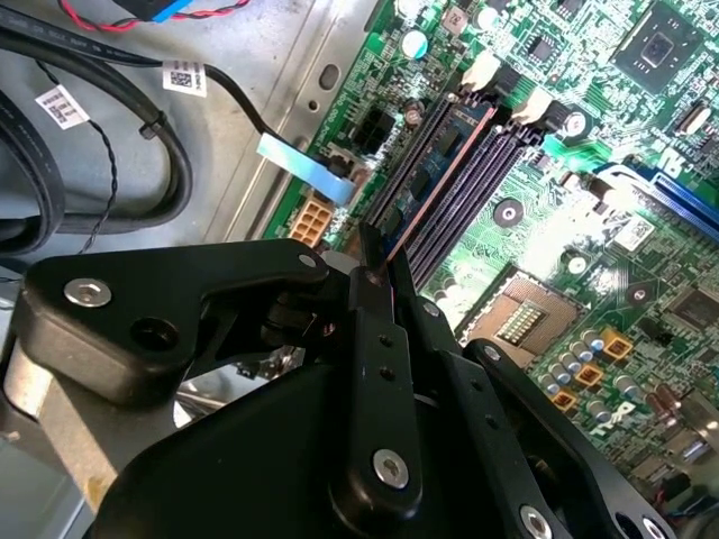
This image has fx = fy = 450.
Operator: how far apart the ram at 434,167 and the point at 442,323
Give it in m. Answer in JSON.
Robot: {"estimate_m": 0.059}
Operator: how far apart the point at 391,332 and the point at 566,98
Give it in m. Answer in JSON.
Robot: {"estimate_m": 0.116}
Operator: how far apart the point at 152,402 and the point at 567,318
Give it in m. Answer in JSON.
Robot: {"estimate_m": 0.180}
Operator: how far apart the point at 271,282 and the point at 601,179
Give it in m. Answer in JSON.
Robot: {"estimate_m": 0.134}
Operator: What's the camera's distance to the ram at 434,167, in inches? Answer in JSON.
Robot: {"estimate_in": 6.1}
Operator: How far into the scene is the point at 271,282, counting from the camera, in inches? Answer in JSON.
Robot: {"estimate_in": 3.9}
